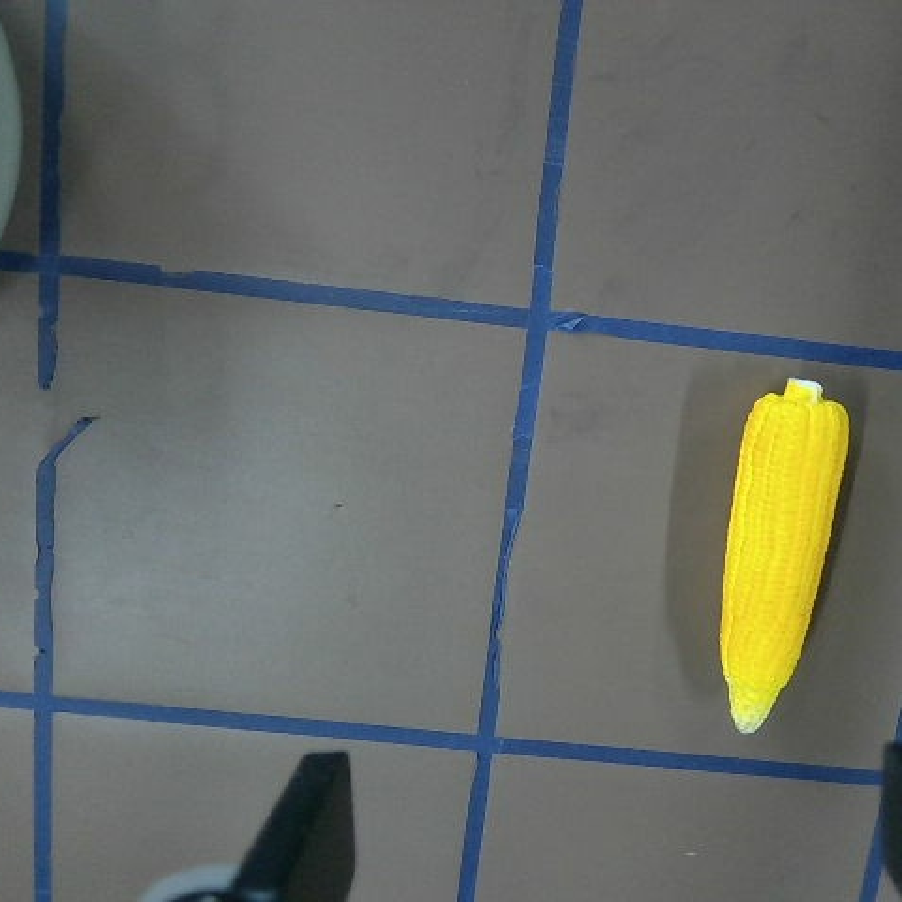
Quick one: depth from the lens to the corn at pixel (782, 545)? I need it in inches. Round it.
approx. 17 in
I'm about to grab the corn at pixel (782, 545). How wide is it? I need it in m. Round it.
approx. 0.05 m
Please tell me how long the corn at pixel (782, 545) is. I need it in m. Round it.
approx. 0.19 m
